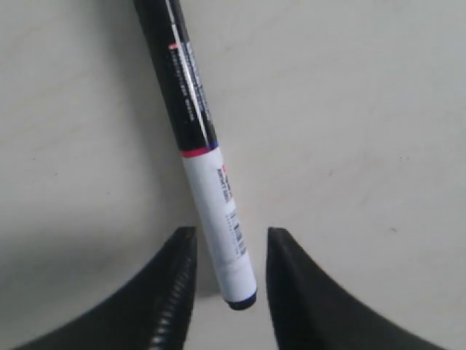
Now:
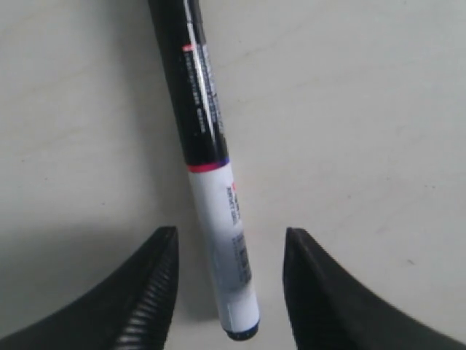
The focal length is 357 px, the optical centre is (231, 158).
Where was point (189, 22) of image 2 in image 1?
[173, 23]
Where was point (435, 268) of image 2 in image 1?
[415, 233]
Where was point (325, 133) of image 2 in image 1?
[304, 115]
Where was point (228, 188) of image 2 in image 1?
[219, 169]
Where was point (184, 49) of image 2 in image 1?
[170, 47]
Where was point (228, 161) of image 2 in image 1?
[217, 145]
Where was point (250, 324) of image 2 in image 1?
[248, 294]
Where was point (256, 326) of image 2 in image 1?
[254, 295]
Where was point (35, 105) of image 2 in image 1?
[40, 107]
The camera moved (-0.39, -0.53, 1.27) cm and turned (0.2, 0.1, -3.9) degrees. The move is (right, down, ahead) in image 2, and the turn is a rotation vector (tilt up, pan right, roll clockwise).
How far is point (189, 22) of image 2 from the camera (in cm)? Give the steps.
In image 1: (173, 23)
Lens distortion: small
With the camera's turn undone = (173, 23) rotated by (-0.2, -0.1, 3.9) degrees = (182, 21)
Shift in x = 182 - 189 = -7 px, too small to triangulate
Depth ~ 10.0 cm
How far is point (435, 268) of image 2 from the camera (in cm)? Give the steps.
In image 1: (415, 233)
Lens distortion: small
With the camera's turn undone = (415, 233) rotated by (-0.2, -0.1, 3.9) degrees = (409, 247)
Shift in x = 409 - 435 = -26 px
Pixels from centre = 409 - 231 = 178 px
Depth = (focal length * move right - pixels from centre * move ahead) / shift = (357 * (-0.39) - 178 * 1.27) / (-26) = (-139.23 - 226.06) / (-26) = -365.29 / (-26) = 14.0 cm
